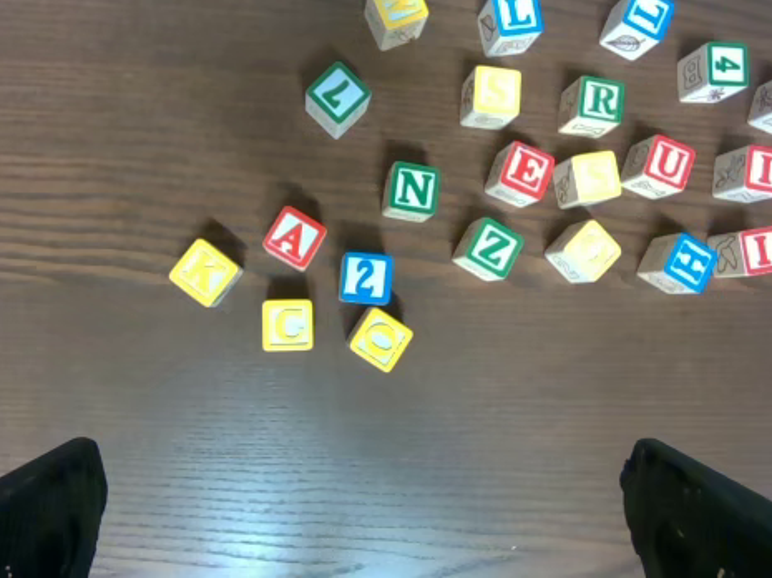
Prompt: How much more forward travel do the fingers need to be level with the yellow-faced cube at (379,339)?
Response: 20.8 centimeters

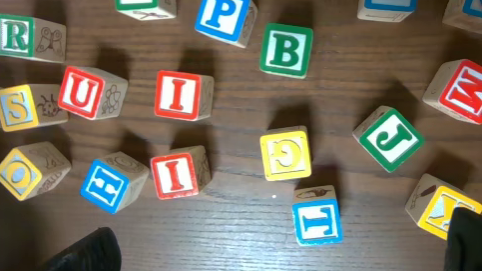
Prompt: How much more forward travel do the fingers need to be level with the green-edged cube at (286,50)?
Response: 13.2 centimeters

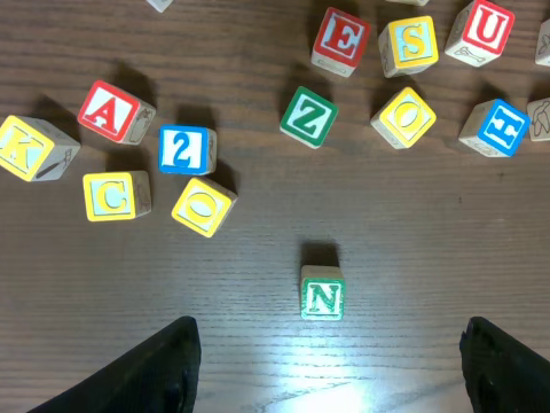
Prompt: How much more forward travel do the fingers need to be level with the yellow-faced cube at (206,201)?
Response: 14.6 centimeters

